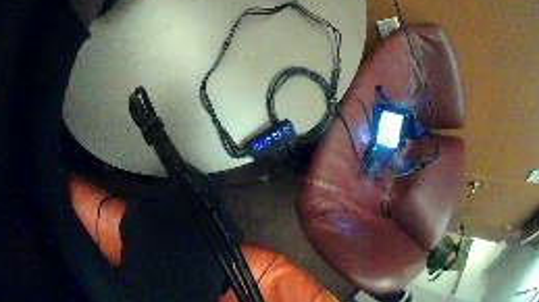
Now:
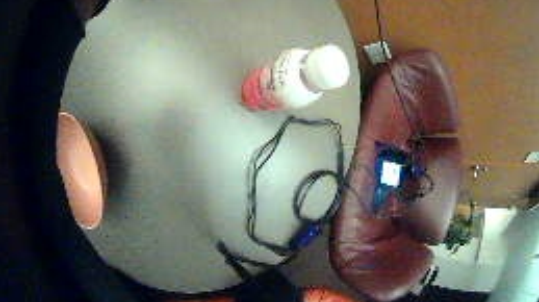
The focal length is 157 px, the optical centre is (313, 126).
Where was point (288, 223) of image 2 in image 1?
[253, 115]
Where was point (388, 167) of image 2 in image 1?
[387, 119]
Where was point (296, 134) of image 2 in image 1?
[293, 20]
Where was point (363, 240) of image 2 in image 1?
[345, 192]
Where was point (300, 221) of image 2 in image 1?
[269, 121]
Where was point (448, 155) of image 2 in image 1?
[450, 151]
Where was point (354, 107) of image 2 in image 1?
[358, 40]
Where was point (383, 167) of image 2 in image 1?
[382, 118]
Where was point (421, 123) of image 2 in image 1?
[425, 104]
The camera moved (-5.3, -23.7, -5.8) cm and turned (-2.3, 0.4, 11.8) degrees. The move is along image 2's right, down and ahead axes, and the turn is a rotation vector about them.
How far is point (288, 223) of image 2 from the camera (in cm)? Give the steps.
Same point in image 1: (253, 115)
Lens distortion: too large to triangulate
Depth ≈ 32.2 cm
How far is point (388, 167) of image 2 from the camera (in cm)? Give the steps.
Same point in image 1: (387, 119)
Lens distortion: too large to triangulate
Depth ≈ 52.0 cm
